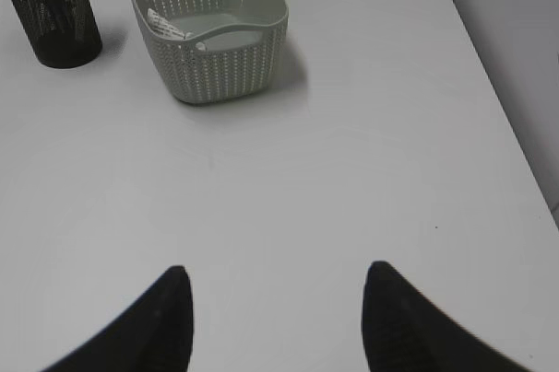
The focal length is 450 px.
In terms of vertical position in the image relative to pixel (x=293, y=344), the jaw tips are further up.
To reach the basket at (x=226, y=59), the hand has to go left.
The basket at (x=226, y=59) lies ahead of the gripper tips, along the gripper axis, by 36.7 centimeters.
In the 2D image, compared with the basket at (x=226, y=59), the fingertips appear lower.
